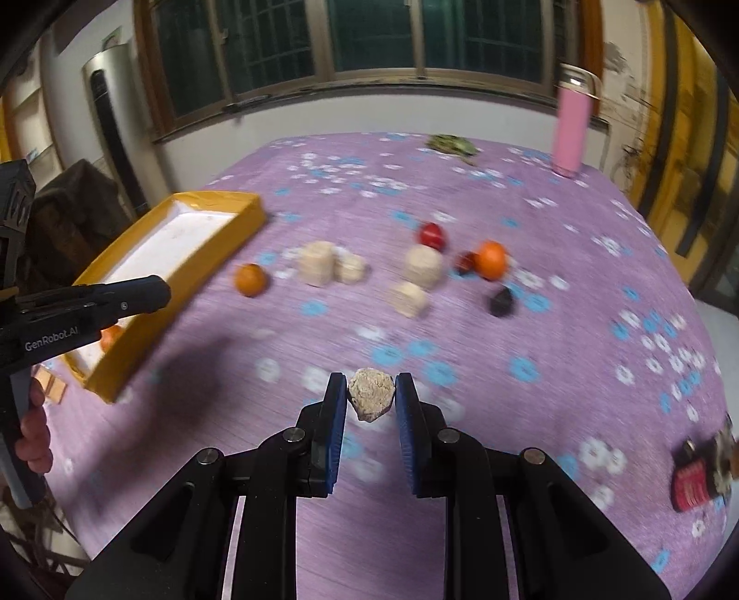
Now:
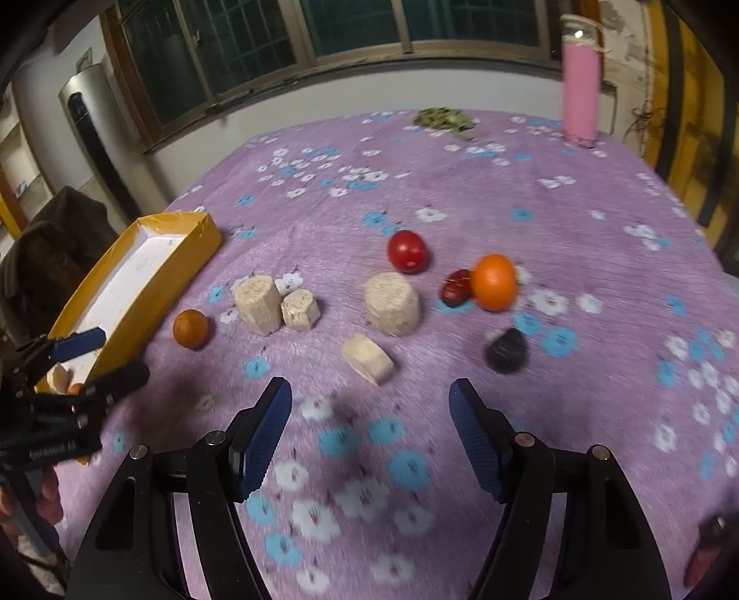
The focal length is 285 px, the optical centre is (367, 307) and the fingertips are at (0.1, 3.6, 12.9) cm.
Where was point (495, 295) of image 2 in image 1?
[493, 268]
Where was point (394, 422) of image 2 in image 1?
[427, 343]
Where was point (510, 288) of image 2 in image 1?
[503, 266]
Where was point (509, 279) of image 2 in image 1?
[502, 260]
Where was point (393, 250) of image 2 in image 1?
[422, 235]
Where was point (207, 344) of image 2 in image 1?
[264, 293]
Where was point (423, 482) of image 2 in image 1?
[452, 381]
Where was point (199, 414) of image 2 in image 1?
[257, 343]
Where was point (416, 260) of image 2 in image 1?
[438, 242]
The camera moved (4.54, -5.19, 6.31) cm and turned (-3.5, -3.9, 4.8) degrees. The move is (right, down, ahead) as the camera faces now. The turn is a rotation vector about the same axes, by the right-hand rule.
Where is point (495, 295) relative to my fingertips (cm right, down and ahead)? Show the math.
Same point in image 1: (493, 268)
Lens distortion: too large to triangulate
Depth by eye ~ 15.4 cm
Right of the camera ~ 7.5 cm
Down from the camera ~ -0.7 cm
From the fingertips = (right, down, depth) - fingertips = (7.5, -0.7, 15.4) - (0.1, 3.6, 12.9) = (7.4, -4.3, 2.5) cm
Between the fingers? no
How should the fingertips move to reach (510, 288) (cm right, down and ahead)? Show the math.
Same point in image 1: (503, 266)
Lens distortion: too large to triangulate
Depth by eye ~ 15.1 cm
Right of the camera ~ 8.4 cm
Down from the camera ~ -1.1 cm
From the fingertips = (right, down, depth) - fingertips = (8.4, -1.1, 15.1) - (0.1, 3.6, 12.9) = (8.3, -4.7, 2.2) cm
Between the fingers? no
